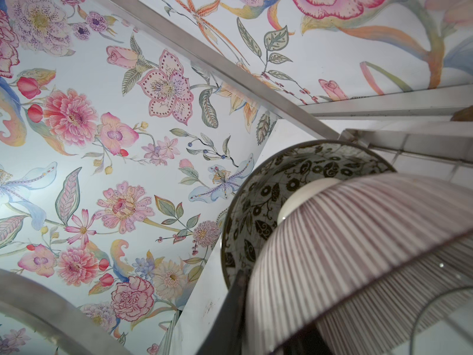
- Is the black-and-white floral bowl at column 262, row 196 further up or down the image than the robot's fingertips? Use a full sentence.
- The black-and-white floral bowl at column 262, row 196 is further up in the image.
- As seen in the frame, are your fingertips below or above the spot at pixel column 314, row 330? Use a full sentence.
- The fingertips appear above the spot at pixel column 314, row 330 in the frame.
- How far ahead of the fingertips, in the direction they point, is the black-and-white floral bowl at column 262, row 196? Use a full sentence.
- The approach depth from the fingertips to the black-and-white floral bowl at column 262, row 196 is about 0.054 m.
